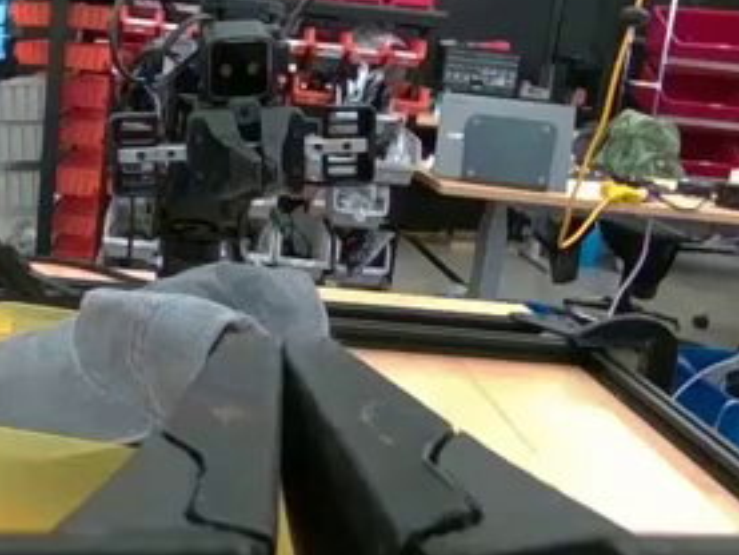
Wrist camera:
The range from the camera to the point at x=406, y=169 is 213.2 cm.
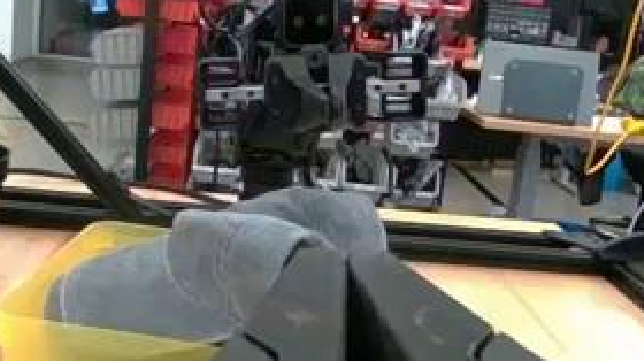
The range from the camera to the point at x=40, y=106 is 69.4 cm.
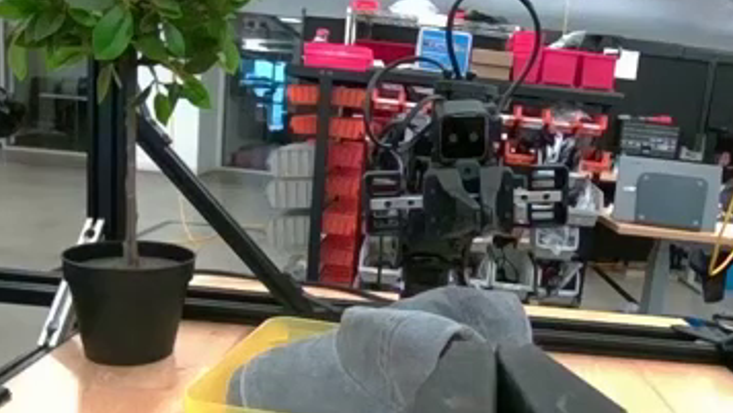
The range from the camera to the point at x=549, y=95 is 202.1 cm.
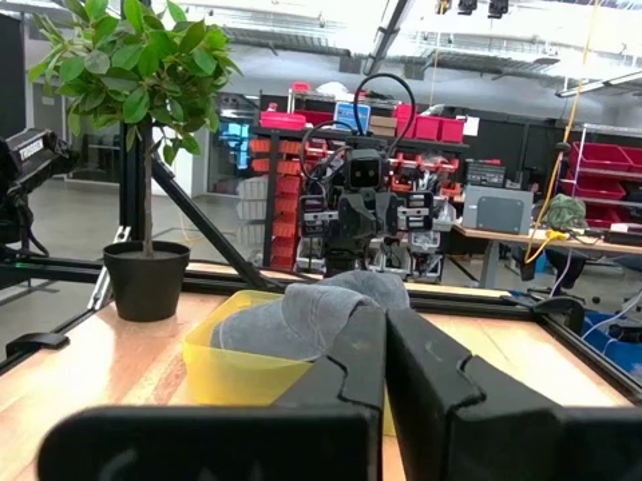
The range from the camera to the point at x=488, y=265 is 238.7 cm.
